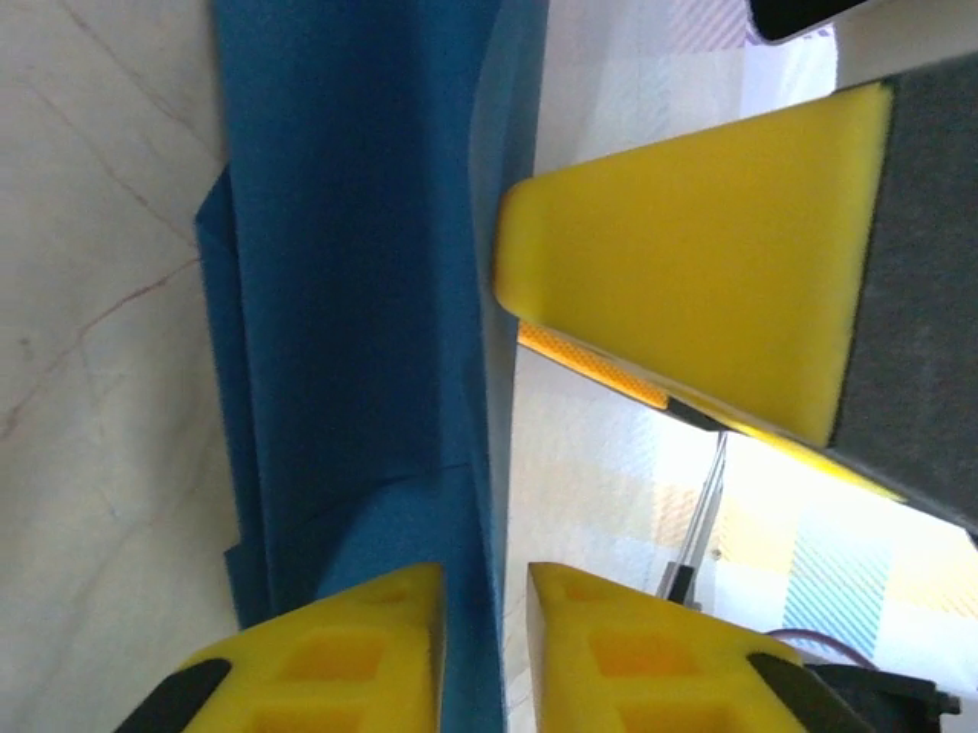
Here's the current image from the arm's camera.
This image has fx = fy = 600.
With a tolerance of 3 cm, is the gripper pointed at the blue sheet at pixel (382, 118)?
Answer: No.
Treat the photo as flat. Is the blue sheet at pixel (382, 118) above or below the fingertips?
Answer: Above.
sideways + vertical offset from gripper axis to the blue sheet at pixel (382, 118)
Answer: Left by 1.5 cm; up by 6.7 cm.
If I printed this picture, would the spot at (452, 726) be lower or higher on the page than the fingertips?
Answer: Lower.
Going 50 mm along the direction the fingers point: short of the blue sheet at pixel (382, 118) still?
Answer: No.
